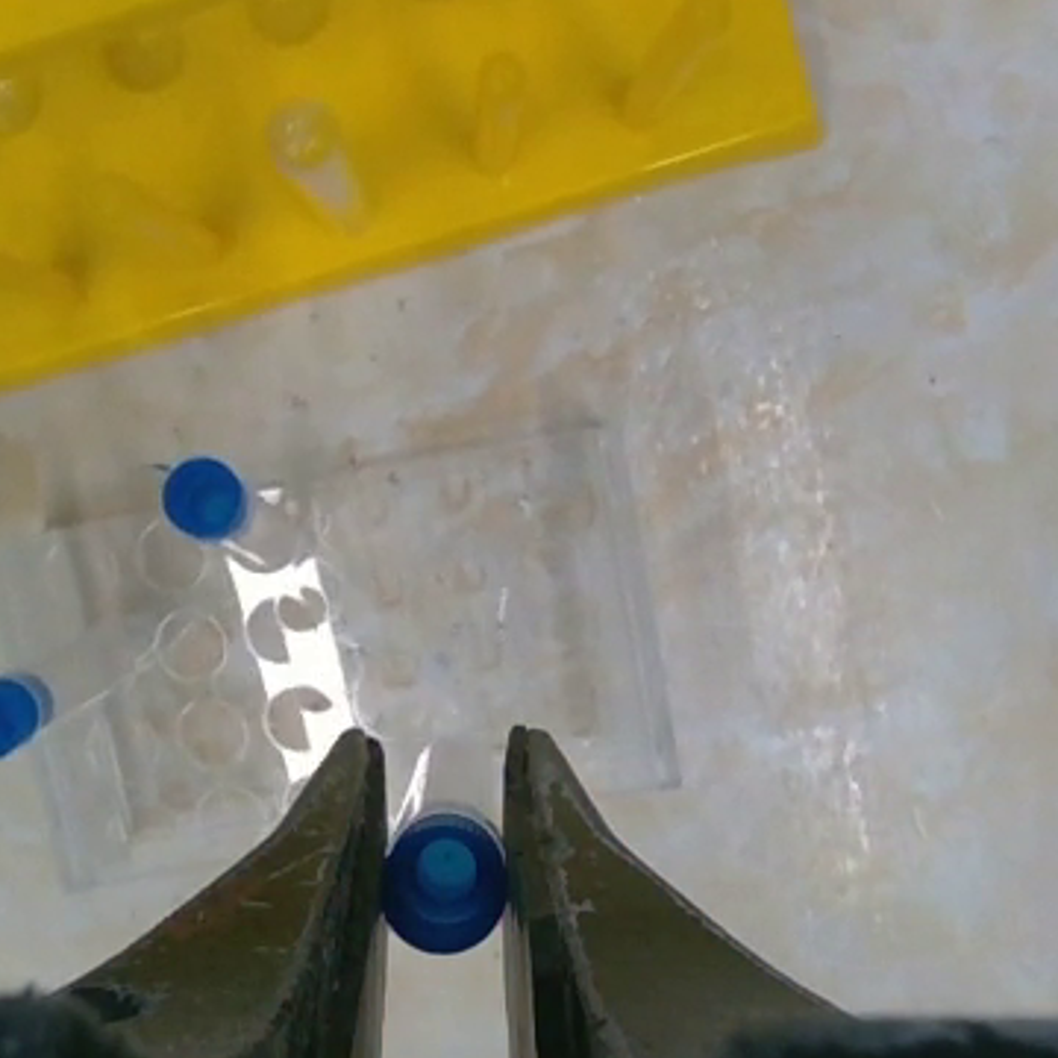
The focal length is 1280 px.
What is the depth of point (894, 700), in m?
0.297
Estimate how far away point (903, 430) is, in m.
0.288
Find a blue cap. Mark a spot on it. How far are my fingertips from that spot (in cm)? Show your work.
Where the fingertips would meet: pixel (454, 757), depth ≈ 14.9 cm
Blue cap: pixel (448, 853), depth ≈ 11.8 cm
Forward = object depth − fingertip depth = 11.8 − 14.9 = -3.1 cm
Right of the fingertips ≈ 0.0 cm
Down from the fingertips ≈ 0.5 cm
Distance = √(forward² + right² + down²) = √((-3.1)² + 0.0² + 0.5²) = 3.1 cm
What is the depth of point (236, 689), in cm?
29.6
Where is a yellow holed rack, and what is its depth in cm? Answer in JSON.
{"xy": [233, 36], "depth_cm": 26.2}
